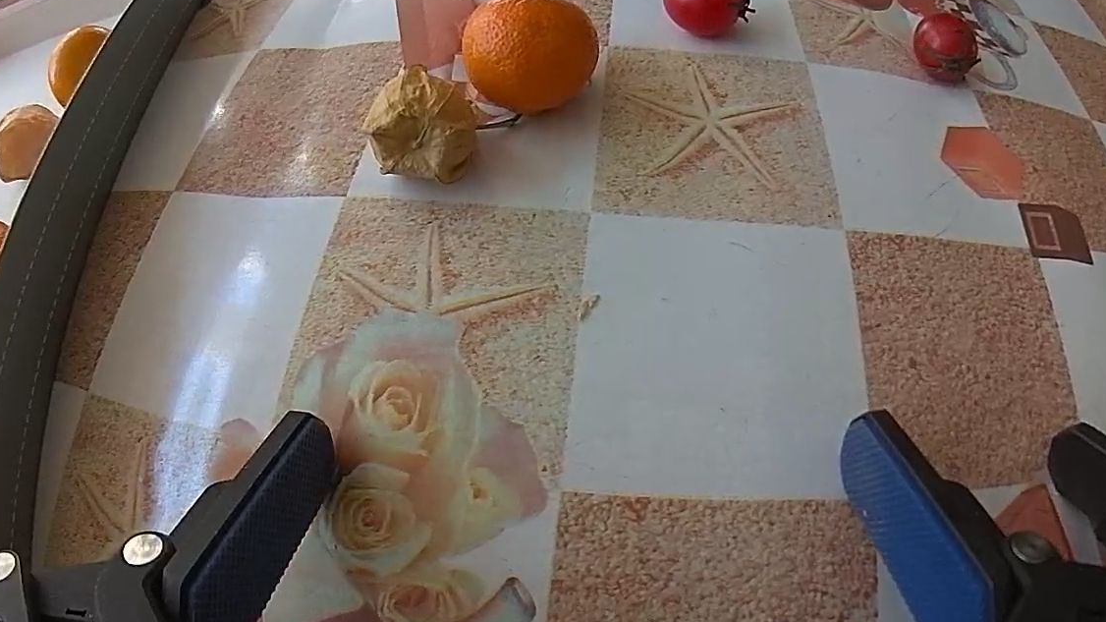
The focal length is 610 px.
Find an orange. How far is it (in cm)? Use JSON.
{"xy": [531, 53], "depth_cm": 14.4}
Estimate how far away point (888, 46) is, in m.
0.188
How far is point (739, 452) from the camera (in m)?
0.112
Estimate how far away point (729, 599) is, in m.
0.096
